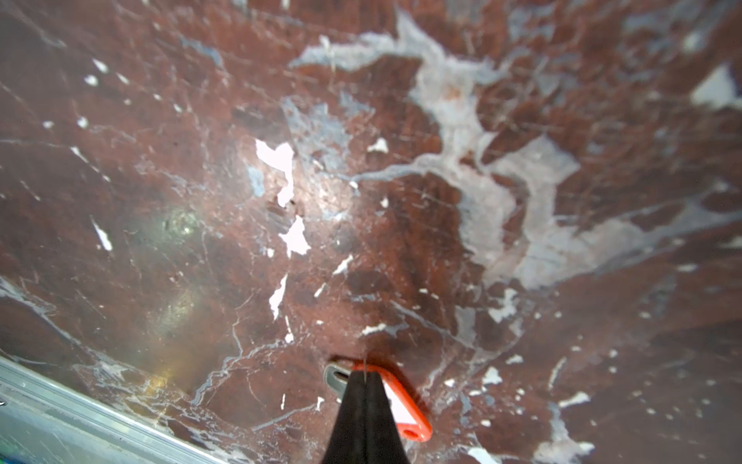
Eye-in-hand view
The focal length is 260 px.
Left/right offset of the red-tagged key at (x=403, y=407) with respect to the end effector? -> 19 mm to the right.
